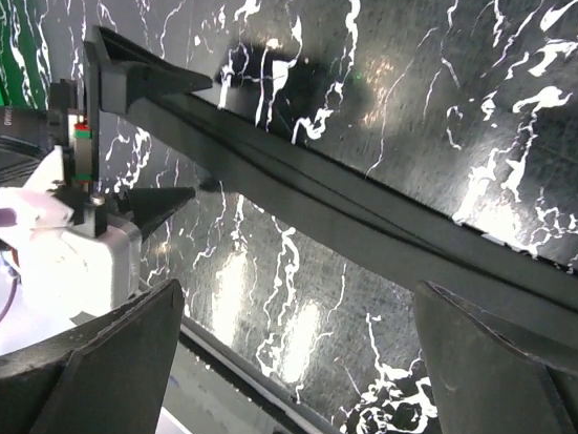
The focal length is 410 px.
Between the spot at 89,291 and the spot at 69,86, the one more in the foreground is the spot at 89,291.
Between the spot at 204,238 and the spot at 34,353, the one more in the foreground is the spot at 34,353.
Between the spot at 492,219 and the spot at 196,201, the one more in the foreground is the spot at 492,219.
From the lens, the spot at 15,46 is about 47.3 cm away.
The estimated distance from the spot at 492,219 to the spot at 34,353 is 21.6 cm.
